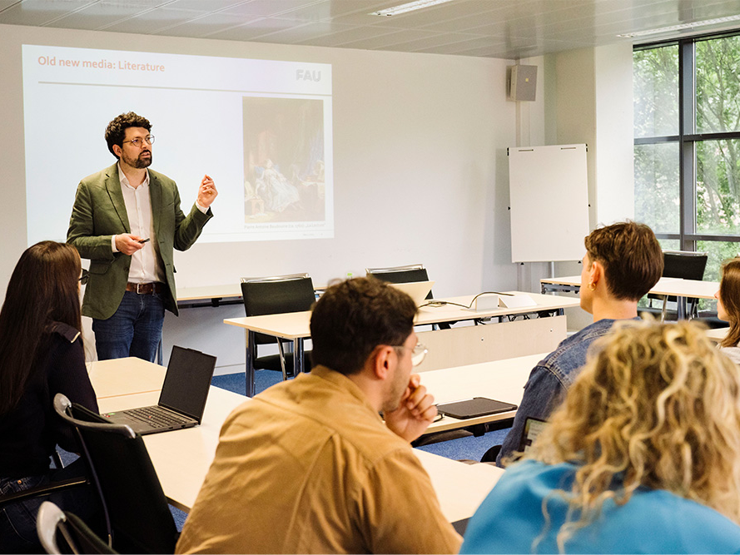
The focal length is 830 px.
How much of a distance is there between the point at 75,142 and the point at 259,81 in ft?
5.28

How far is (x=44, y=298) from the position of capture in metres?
2.44

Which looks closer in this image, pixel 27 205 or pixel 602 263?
pixel 602 263

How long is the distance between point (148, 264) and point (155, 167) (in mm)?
2416

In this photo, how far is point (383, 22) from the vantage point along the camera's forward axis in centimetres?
633

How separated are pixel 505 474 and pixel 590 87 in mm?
7579

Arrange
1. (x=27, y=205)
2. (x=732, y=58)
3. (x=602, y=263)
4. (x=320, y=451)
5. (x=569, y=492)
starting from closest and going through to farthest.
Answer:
1. (x=569, y=492)
2. (x=320, y=451)
3. (x=602, y=263)
4. (x=27, y=205)
5. (x=732, y=58)

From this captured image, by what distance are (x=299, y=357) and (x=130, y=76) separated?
2.97m

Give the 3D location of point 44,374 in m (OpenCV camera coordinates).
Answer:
(-0.94, 0.28, 2.41)

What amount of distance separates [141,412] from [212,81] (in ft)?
14.5

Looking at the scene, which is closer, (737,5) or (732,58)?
(737,5)

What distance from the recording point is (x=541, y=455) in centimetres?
107

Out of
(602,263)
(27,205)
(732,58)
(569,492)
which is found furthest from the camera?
(732,58)

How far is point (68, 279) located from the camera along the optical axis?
8.17 ft

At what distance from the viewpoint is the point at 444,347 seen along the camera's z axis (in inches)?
158

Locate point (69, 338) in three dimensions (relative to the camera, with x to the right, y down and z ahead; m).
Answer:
(-0.87, 0.18, 2.42)

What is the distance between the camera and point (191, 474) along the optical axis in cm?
218

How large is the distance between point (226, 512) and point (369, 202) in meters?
6.21

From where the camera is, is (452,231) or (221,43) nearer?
(221,43)

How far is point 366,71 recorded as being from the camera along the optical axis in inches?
293

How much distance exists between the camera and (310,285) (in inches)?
220

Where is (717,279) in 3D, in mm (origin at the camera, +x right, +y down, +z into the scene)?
(3249, 23, 7851)

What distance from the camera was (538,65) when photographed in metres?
8.43
